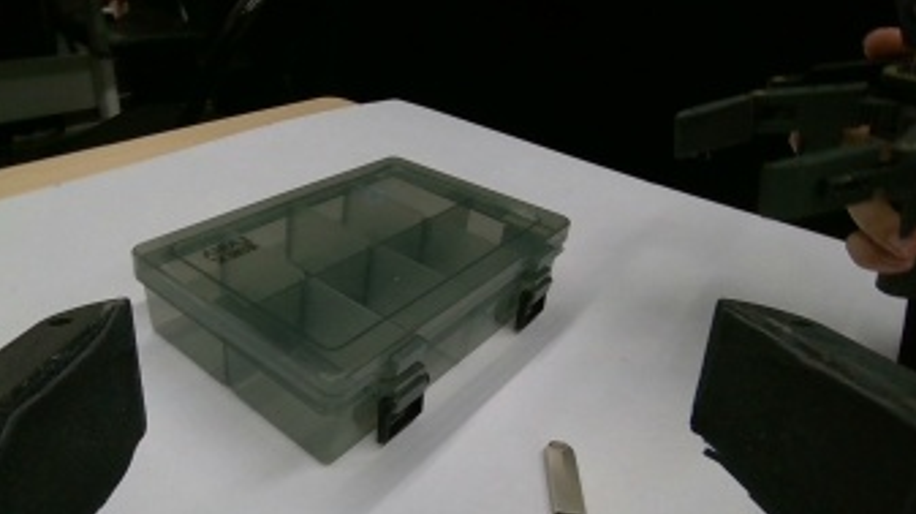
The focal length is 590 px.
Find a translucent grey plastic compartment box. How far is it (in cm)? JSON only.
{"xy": [330, 292], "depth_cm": 26.9}
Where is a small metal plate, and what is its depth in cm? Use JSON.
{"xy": [566, 499], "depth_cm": 23.6}
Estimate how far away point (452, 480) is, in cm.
24.4
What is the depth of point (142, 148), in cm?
54.4
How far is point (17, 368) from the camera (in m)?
0.069
